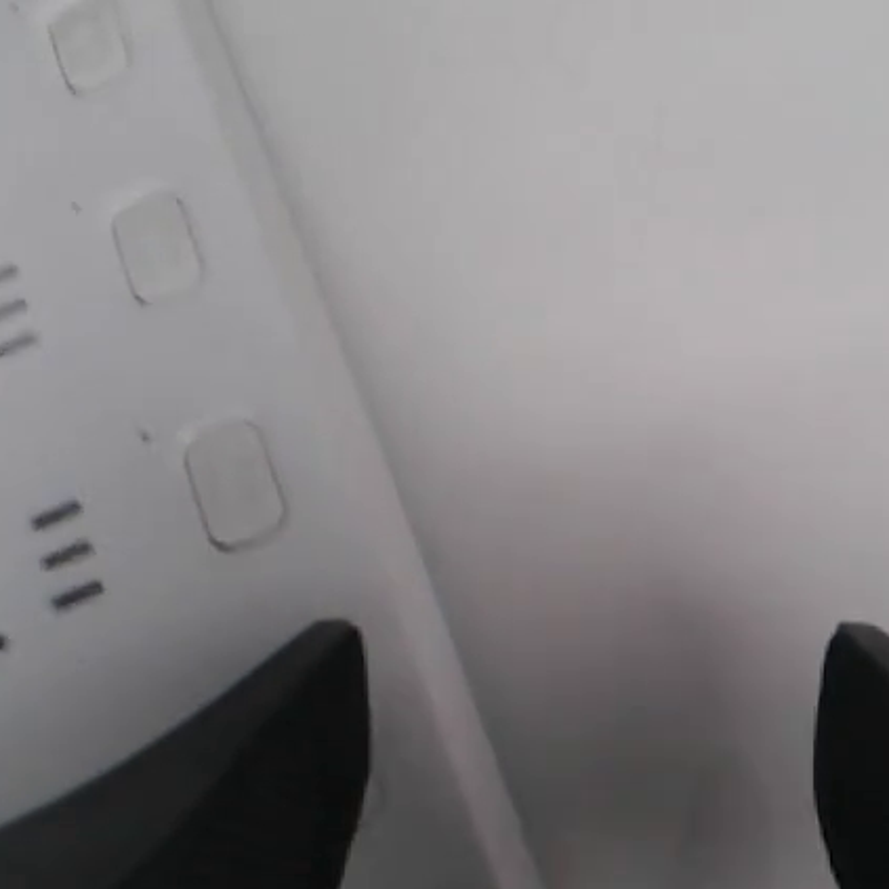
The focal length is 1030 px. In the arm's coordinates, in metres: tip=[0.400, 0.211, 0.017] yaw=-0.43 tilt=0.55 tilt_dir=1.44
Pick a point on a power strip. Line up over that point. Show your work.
Power strip: pixel (152, 488)
Spot straight below the gripper: (626, 726)
Offset right in the image ≈ -0.066 m
Offset up in the image ≈ 0.034 m
Image right, in the arm's axes = (cos(yaw), sin(yaw)) = (cos(-0.43), sin(-0.43)) = (0.909, -0.417)
Image up, in the arm's axes = (-sin(yaw), cos(yaw)) = (0.417, 0.909)
Move = offset right × image right + offset up × image up = -0.066 × (0.909, -0.417) + 0.034 × (0.417, 0.909) = (-0.046, 0.058) m
Goal = tip + move = (0.400, 0.211) + (-0.046, 0.058) = (0.354, 0.269) m
Length of the move = √((-0.046)² + 0.058²) = 0.074 m
Lined up before the move (within 0.02 m)? 0.074 ≥ 0.02, so no
